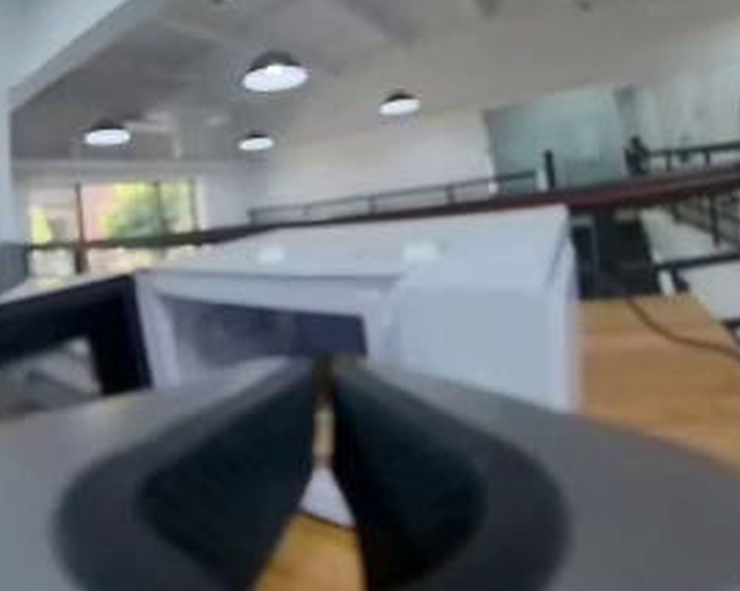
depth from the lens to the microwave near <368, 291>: 1.0ft
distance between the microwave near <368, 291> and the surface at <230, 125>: 20.3ft
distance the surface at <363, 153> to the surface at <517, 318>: 19.1ft
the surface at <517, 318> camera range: 0.7ft
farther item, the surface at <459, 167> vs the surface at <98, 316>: The surface at <459, 167>
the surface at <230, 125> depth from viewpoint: 18.3ft
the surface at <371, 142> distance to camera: 18.4ft
